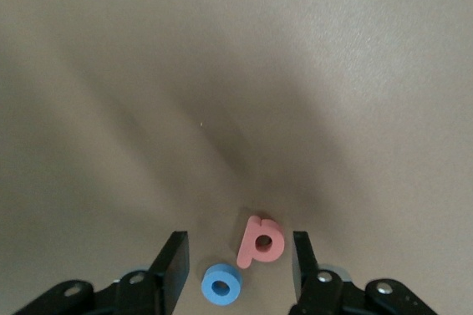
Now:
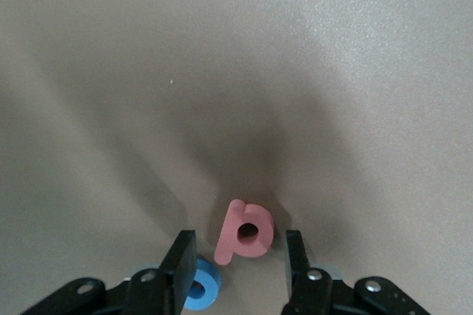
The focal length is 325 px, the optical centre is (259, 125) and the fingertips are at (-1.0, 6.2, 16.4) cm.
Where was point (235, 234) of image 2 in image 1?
[253, 243]
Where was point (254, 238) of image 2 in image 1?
[269, 247]
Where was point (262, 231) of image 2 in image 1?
[275, 241]
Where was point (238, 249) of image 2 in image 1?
[256, 255]
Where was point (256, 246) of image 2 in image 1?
[271, 253]
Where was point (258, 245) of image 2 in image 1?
[272, 252]
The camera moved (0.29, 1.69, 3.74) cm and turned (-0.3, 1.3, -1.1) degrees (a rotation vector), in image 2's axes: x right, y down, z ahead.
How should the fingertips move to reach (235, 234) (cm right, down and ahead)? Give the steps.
Match in image 1: (253, 243)
Lens distortion: small
Without the rotation = (253, 243) rotated by (0.3, -1.3, 1.1) degrees = (243, 241)
Parallax in x = 243 − 235 = 8 px, too small to triangulate
Depth by eye ≈ 15.5 cm
Right of the camera = (x − centre x) × depth / focal length = (235 − 259) × 15.5 / 325 = -1.1 cm
Down from the camera = (y − centre y) × depth / focal length = (234 − 125) × 15.5 / 325 = 5.2 cm
Offset = (right, down, depth) − fingertips = (-1.1, 5.2, 15.5) − (-1.0, 6.2, 16.4) = (-0.1, -1.0, -0.9) cm
Between the fingers? maybe
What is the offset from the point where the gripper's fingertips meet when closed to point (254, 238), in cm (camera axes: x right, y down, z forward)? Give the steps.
Match in image 1: (269, 247)
Lens distortion: small
Without the rotation = (269, 247) rotated by (0.3, -1.3, 1.1) degrees = (259, 245)
Parallax in y = 245 − 238 = 7 px, too small to triangulate
Depth by eye ≈ 15.8 cm
Right of the camera = (x − centre x) × depth / focal length = (254 − 259) × 15.8 / 325 = -0.2 cm
Down from the camera = (y − centre y) × depth / focal length = (238 − 125) × 15.8 / 325 = 5.5 cm
Offset = (right, down, depth) − fingertips = (-0.2, 5.5, 15.8) − (-1.0, 6.2, 16.4) = (0.8, -0.7, -0.6) cm
Between the fingers? yes
